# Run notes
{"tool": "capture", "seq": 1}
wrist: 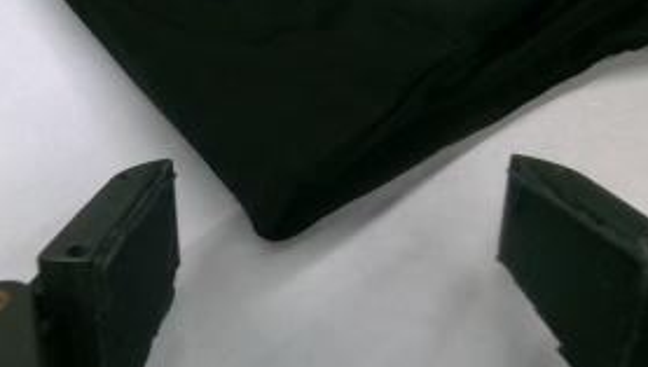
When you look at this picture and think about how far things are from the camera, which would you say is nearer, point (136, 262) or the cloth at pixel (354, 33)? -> Point (136, 262)
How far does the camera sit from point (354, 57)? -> Roughly 11.5 centimeters
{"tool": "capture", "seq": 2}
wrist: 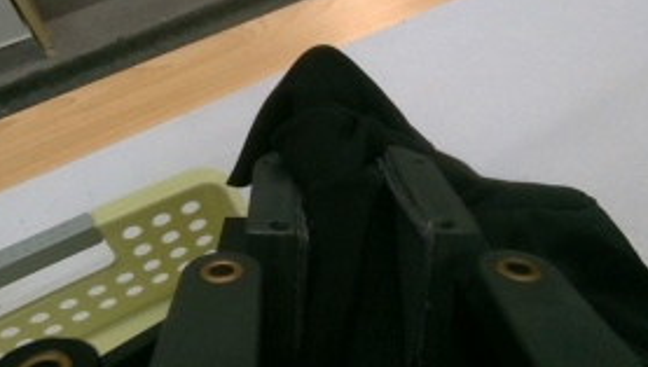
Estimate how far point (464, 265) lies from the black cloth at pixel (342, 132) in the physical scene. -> Roughly 5.2 centimeters
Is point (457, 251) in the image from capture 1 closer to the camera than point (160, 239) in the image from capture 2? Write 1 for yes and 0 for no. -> 1
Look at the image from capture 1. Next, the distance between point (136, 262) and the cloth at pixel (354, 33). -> Roughly 7.5 centimeters
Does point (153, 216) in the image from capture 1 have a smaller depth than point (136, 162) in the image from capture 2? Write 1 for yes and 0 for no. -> 1
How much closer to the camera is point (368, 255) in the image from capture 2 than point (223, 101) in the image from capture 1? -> 2.3 centimeters
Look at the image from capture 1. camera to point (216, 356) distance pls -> Roughly 10.4 centimeters
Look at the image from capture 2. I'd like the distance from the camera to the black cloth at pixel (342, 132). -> Roughly 12.0 centimeters
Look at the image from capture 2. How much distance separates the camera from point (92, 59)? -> Roughly 129.3 centimeters
